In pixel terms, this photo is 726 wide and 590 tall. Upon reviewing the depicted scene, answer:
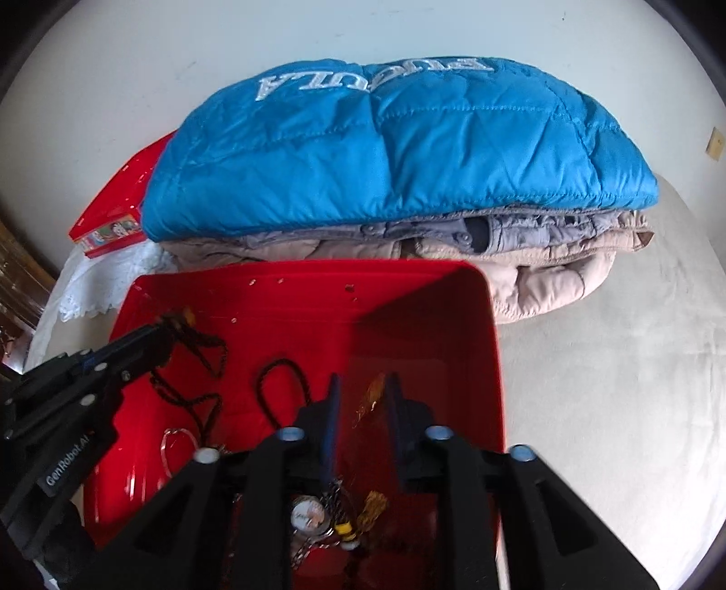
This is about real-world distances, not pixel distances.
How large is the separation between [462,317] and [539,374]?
76 mm

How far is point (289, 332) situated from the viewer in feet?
0.659

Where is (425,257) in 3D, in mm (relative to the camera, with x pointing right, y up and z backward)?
(40, 33, -174)

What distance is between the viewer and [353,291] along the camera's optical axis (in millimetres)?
165

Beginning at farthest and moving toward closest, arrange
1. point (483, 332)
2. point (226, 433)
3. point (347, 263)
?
point (226, 433), point (347, 263), point (483, 332)

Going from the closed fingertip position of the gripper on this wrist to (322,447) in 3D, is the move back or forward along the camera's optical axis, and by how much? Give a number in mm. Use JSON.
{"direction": "back", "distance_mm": 53}

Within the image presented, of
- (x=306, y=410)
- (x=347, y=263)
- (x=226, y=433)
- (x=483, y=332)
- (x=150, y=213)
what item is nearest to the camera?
(x=306, y=410)

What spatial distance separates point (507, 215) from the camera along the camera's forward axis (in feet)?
0.540

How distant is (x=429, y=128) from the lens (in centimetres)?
14.1

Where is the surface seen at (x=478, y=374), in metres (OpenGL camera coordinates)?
(0.055, -0.031, -0.123)

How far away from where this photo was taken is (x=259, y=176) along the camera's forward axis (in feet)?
0.556

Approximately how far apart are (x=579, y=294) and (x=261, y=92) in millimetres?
323

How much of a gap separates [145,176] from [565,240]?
2.322 ft

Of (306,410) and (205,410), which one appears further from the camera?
(205,410)

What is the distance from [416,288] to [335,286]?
0.153 feet

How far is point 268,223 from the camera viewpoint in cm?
18.2

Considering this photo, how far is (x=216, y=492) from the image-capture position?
55mm

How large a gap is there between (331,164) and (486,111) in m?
0.108

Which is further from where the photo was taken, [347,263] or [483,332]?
[347,263]

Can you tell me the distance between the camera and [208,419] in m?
0.176

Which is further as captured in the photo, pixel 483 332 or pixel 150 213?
pixel 150 213

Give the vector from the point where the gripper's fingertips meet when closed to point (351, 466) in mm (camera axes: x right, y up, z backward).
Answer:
(-8, -59, -21)

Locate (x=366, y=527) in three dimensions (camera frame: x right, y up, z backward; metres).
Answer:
(0.002, -0.129, -0.127)

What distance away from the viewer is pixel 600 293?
0.176 metres

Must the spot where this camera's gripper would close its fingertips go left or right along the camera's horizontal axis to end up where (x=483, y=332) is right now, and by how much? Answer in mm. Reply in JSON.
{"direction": "right", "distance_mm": 54}

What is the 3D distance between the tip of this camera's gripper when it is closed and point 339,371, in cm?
5.6

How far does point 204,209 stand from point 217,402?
5.89 inches
